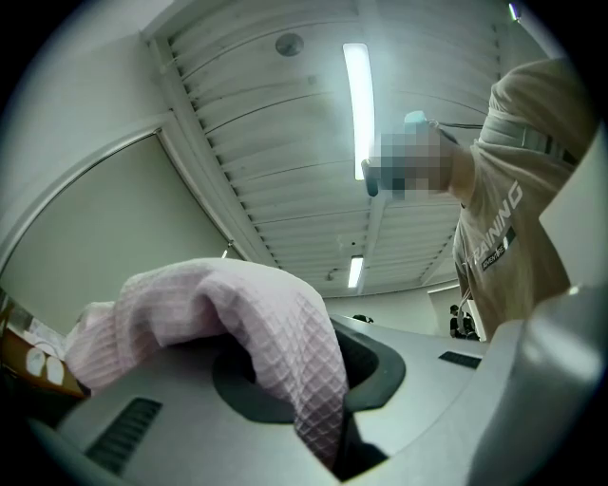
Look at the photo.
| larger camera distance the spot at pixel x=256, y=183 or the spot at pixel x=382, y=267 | the spot at pixel x=382, y=267 |
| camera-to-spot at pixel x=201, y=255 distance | 1.58 metres |
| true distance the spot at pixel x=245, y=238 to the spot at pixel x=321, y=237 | 1.27 metres |
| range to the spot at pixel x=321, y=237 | 2.49 metres |
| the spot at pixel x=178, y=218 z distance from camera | 1.27 metres |
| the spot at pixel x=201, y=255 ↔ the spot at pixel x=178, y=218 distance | 0.54 metres |
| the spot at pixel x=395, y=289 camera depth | 3.58 metres |
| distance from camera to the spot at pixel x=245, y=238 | 2.20 metres |
